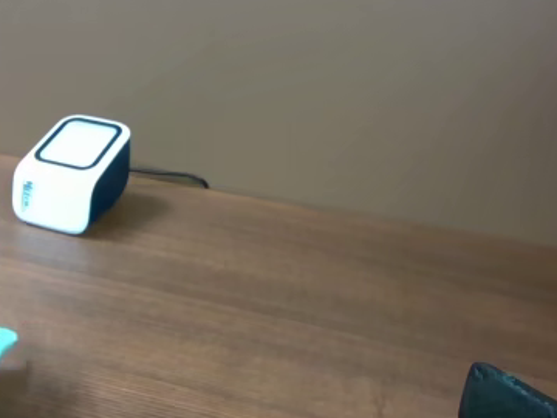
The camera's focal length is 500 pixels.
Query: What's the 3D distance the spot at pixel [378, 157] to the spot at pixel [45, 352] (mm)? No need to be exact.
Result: Looks like 425 millimeters.
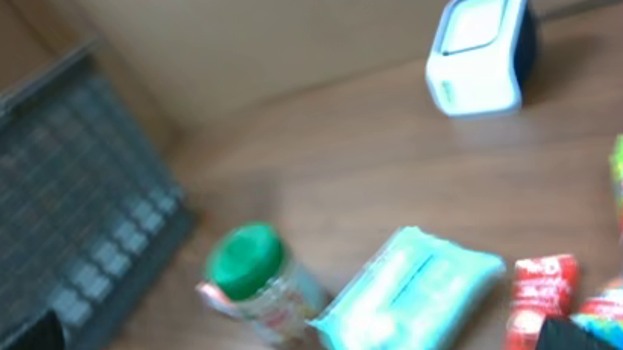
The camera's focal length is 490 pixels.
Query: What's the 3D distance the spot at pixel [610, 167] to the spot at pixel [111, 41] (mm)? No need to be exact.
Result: Looks like 949 millimeters.
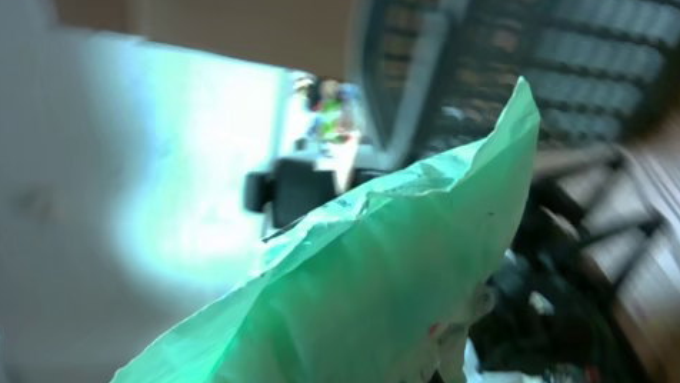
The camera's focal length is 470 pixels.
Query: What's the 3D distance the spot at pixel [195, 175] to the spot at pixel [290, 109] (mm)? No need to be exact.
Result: Looks like 869 millimeters.
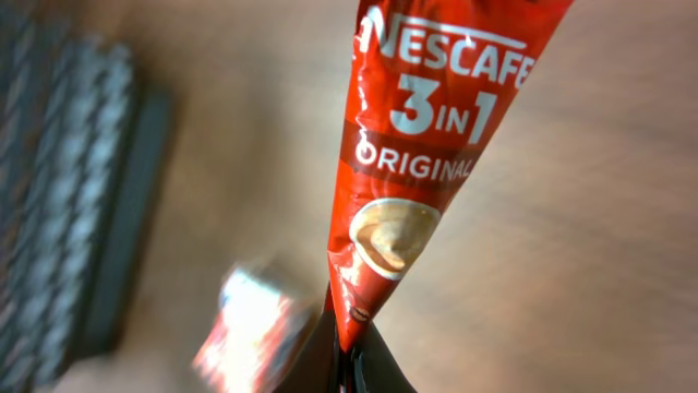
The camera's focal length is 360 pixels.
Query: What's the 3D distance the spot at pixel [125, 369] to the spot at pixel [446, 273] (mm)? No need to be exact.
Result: Looks like 329 millimeters.
